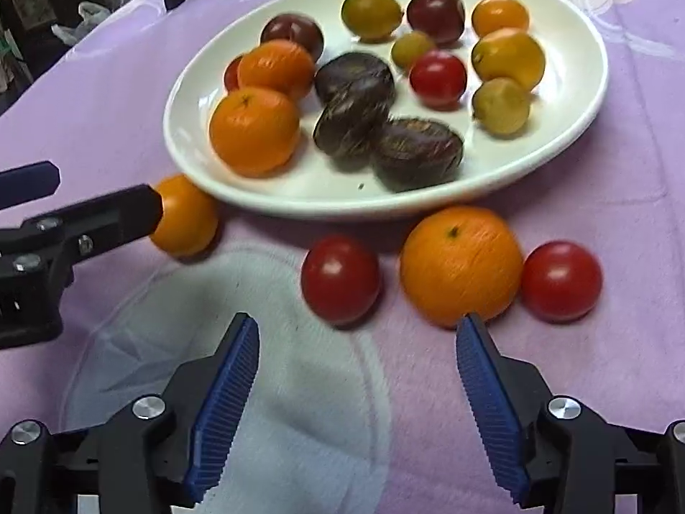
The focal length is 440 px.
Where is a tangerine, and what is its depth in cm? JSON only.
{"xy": [462, 260], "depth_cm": 14.0}
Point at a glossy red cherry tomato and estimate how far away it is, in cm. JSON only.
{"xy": [438, 75], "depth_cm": 21.6}
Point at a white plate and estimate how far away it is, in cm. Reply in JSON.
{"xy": [310, 189], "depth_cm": 20.9}
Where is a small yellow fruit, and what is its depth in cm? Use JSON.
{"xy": [509, 52], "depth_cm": 20.4}
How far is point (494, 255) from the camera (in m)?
0.14
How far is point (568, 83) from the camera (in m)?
0.21
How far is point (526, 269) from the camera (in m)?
0.15
